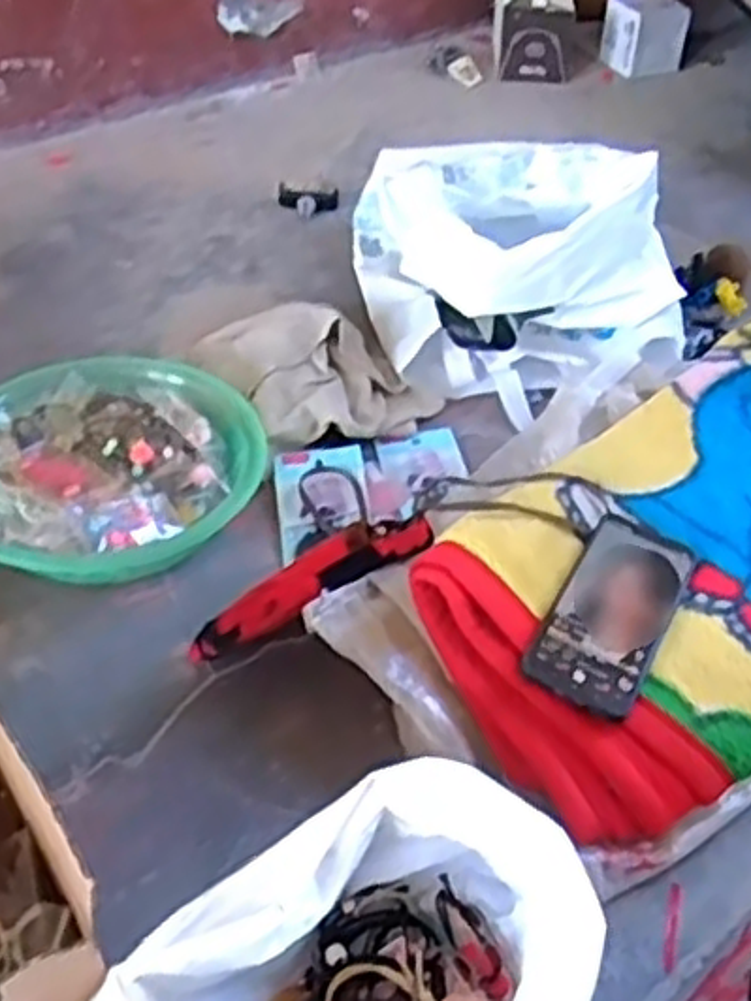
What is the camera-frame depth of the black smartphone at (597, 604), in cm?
75.5
